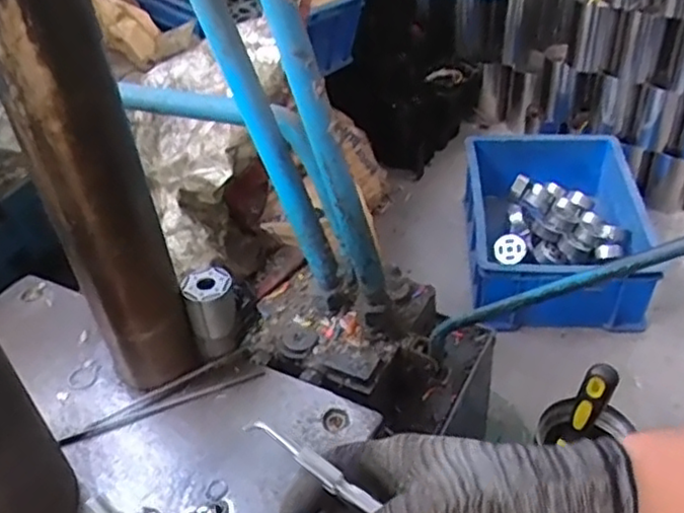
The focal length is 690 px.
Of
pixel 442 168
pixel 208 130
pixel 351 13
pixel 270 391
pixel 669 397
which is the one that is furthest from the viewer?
pixel 442 168

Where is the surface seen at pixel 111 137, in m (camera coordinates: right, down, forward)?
(-0.141, -0.073, 0.427)

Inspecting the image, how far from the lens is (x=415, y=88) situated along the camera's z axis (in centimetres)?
159.8

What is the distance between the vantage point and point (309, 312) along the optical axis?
0.72m

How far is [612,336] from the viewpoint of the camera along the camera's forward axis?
3.728 ft

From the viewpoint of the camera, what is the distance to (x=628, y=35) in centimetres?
127.0

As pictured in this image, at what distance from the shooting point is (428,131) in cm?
155.6

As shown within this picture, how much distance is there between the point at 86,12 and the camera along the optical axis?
1.268ft

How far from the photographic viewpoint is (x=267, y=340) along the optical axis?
2.273 ft

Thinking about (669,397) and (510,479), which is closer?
(510,479)

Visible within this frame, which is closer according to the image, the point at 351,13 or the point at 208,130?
the point at 208,130

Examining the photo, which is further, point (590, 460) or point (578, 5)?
point (578, 5)

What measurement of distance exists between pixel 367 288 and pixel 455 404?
0.18 meters

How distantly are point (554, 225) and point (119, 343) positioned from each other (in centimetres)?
83.5

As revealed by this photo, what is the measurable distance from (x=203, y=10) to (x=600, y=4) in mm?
996

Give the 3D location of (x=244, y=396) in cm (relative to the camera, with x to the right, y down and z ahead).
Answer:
(-7.4, 10.7, 52.5)

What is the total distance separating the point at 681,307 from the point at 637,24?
0.53 meters

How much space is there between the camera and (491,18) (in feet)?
5.26

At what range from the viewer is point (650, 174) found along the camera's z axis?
1.40m

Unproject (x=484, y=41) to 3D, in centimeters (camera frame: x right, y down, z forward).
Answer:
(34.3, -51.6, 163.0)

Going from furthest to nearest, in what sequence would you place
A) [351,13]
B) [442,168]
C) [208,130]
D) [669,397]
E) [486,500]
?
[442,168] → [351,13] → [669,397] → [208,130] → [486,500]

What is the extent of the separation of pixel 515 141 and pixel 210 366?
1.01 metres

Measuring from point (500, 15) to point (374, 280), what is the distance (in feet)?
3.84
